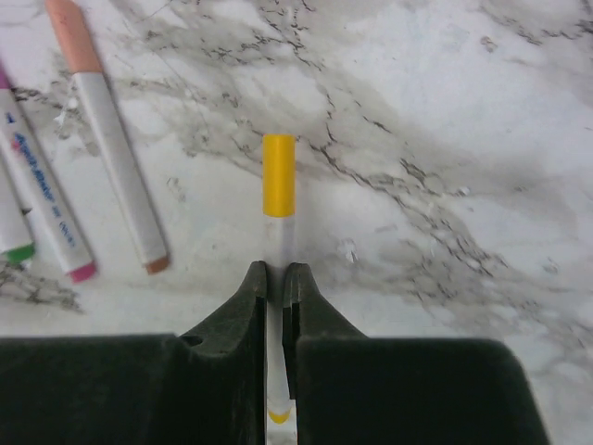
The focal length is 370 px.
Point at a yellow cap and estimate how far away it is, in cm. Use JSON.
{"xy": [279, 146], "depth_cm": 13.4}
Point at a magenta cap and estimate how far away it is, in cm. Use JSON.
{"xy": [87, 271], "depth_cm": 17.6}
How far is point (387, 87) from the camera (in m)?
0.16
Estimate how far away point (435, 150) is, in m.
0.16
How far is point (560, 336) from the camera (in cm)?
18.0
